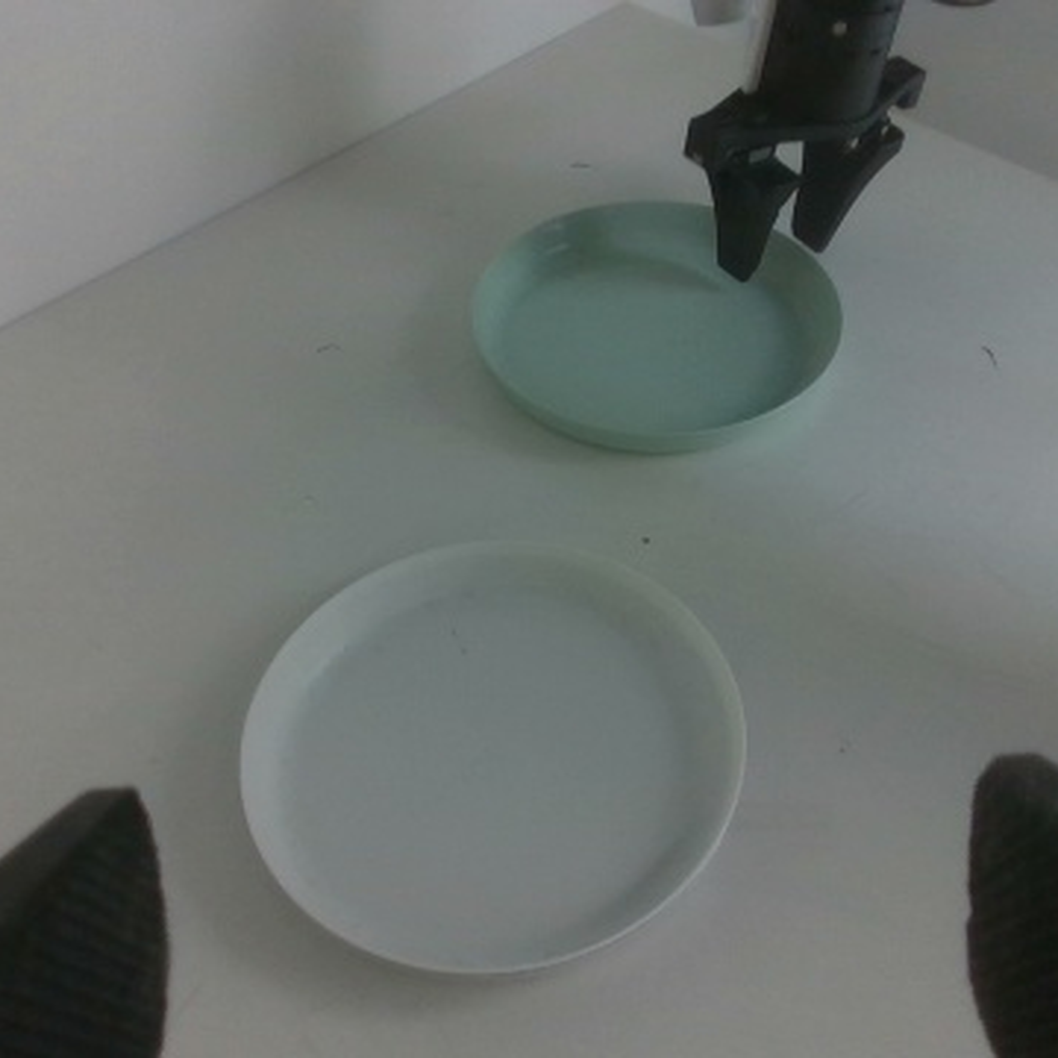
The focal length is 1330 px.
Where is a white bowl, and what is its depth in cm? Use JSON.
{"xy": [486, 756], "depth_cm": 51.5}
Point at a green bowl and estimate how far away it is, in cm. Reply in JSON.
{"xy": [656, 324], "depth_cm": 71.0}
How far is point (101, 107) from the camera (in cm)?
65.1
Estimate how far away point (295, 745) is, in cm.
52.2
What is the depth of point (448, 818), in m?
0.497
